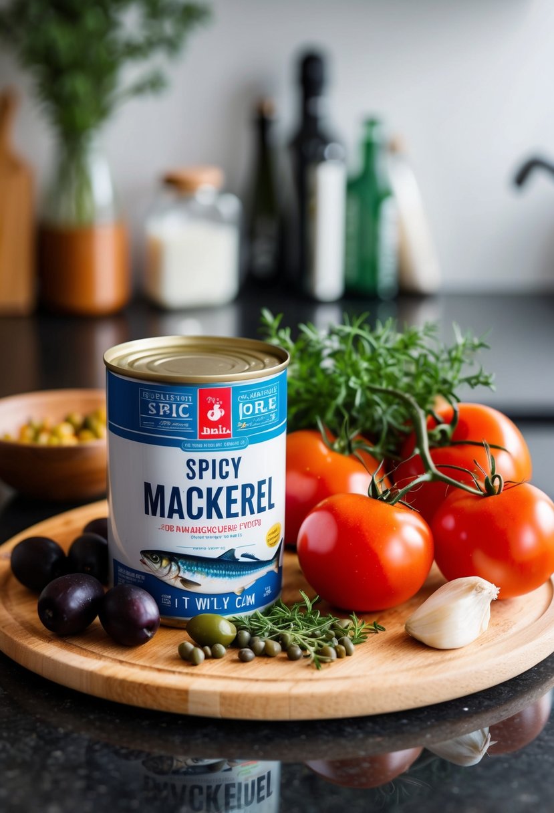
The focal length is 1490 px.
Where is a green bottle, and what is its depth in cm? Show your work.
Position in the image: (372, 222)
Edges: (370, 295), (372, 118)
Apparent size = sqrt((372 - 370)**2 + (295 - 118)**2) = 177 px
Actual size ~ 21.3 cm
Depth = focal length * actual size / apparent size = 1490 * 21.3 / 177 = 179.3 cm
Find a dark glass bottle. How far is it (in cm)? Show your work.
Position in the image: (316, 194)
Edges: (313, 53), (319, 299)
Apparent size = sqrt((319 - 313)**2 + (299 - 53)**2) = 246 px
Actual size ~ 29.1 cm
Depth = focal length * actual size / apparent size = 1490 * 29.1 / 246 = 176.3 cm
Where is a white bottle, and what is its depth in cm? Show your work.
Position in the image: (413, 228)
Edges: (396, 138), (424, 293)
Apparent size = sqrt((424 - 396)**2 + (293 - 138)**2) = 158 px
Actual size ~ 19.1 cm
Depth = focal length * actual size / apparent size = 1490 * 19.1 / 158 = 180.1 cm
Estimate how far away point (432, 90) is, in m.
1.815
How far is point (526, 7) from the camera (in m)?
1.798
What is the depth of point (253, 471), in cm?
95.8
